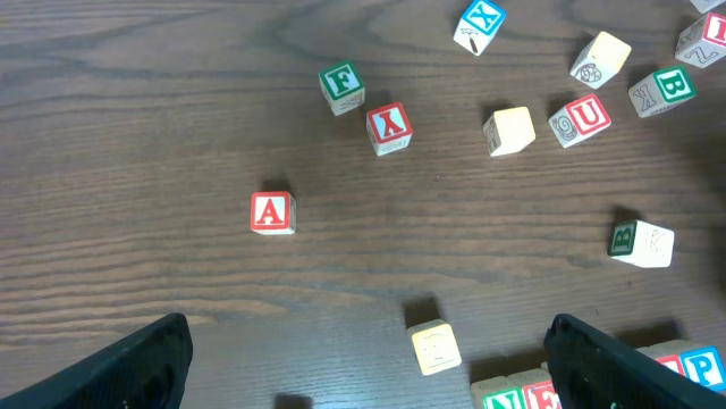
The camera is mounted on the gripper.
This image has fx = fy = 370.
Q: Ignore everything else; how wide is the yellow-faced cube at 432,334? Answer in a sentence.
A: It's about 0.031 m across.
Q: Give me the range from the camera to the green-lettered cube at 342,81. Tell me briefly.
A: Depth: 0.311 m.
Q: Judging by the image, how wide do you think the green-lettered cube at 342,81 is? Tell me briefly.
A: Just about 0.034 m.
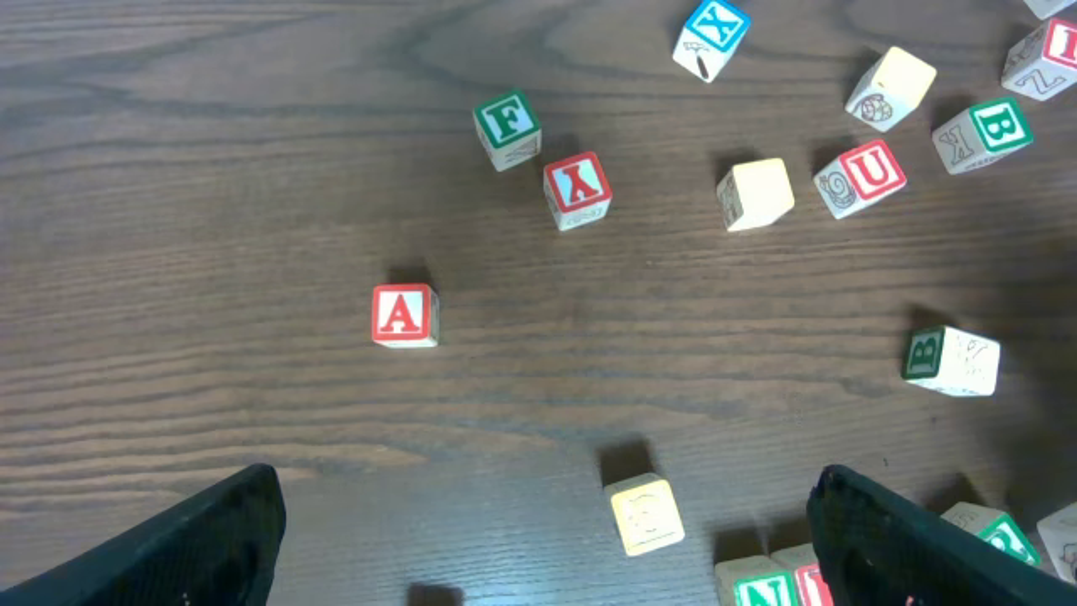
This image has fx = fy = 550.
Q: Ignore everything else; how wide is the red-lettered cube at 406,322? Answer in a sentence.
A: It's about 0.034 m across.
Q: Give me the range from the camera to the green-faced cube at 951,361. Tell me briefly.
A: Depth: 0.286 m.
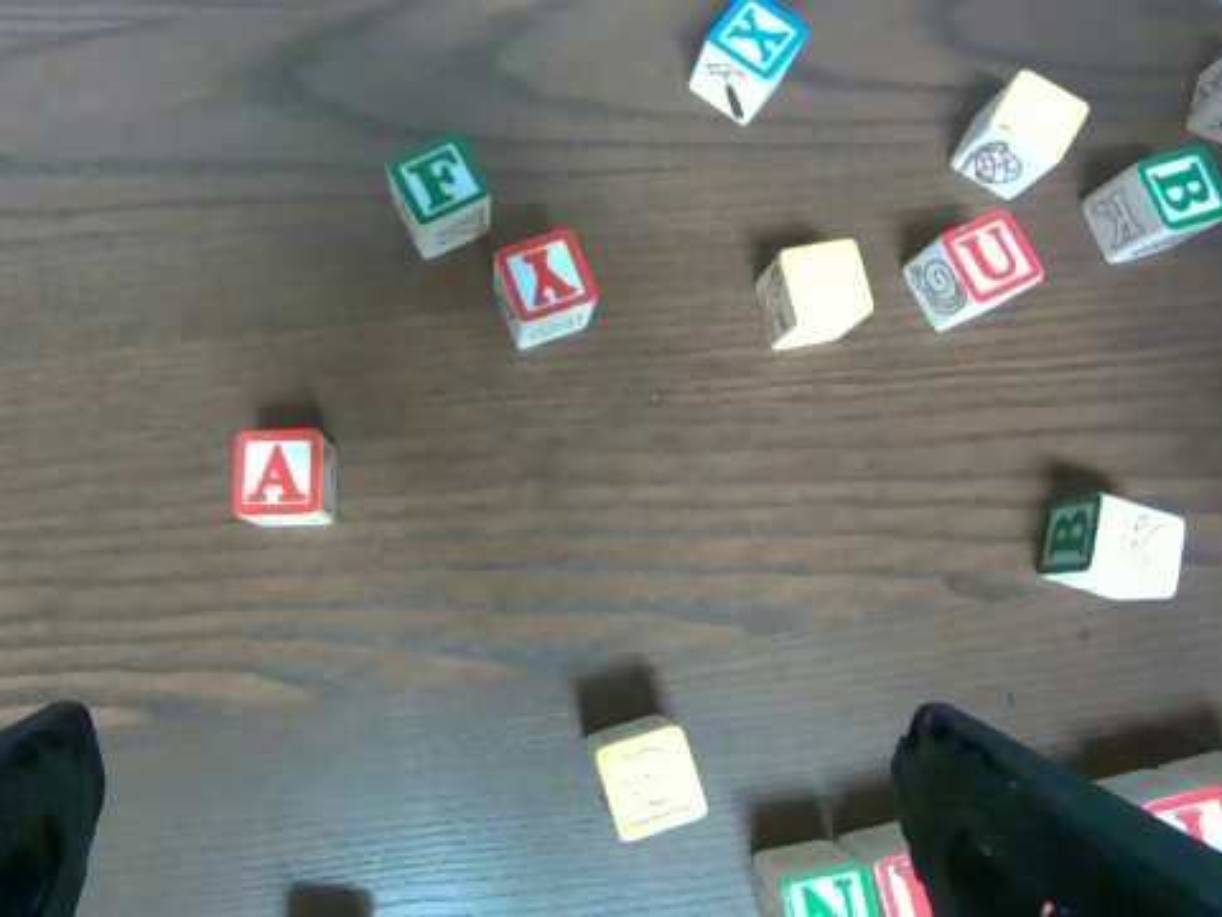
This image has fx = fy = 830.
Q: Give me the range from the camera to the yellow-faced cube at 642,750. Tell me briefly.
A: Depth: 0.272 m.
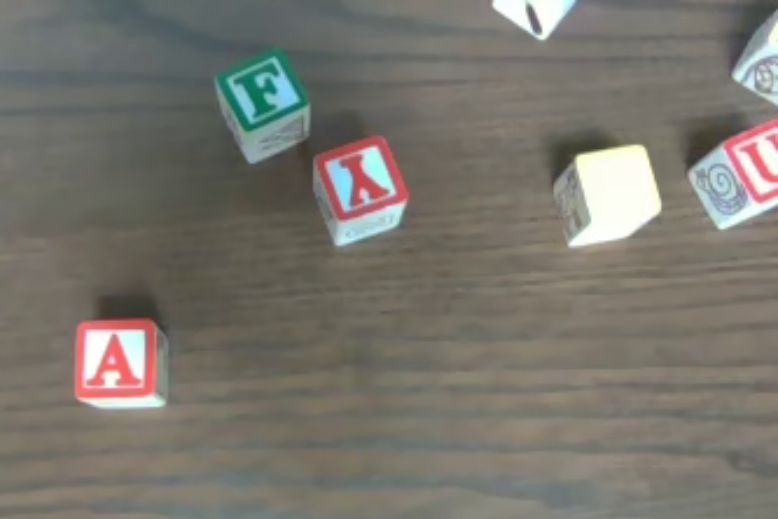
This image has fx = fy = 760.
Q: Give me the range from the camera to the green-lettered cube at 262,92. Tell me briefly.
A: Depth: 0.311 m.
